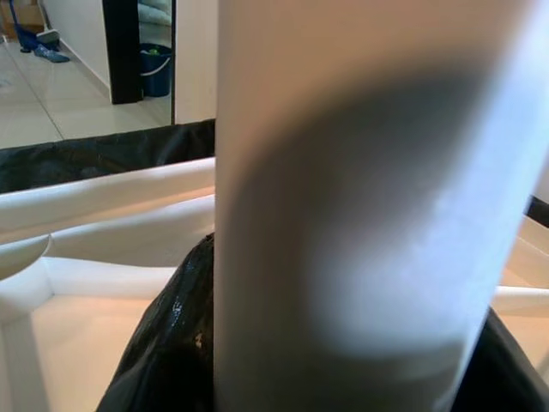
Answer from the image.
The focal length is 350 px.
Depth comparison of the surface at <128, 361> and the surface at <20, 276>: the farther is the surface at <20, 276>.
The surface at <149, 313> lies at roughly 6.7 centimetres from the camera.
The distance from the camera to the surface at <41, 356> minus the distance to the surface at <358, 229> comes out to 13.6 centimetres.
Of the surface at <524, 357> and the surface at <197, 248>, the one farther from the camera is the surface at <197, 248>.
The straight-line distance between the surface at <197, 248> and the surface at <128, 361> is 2.9 centimetres.
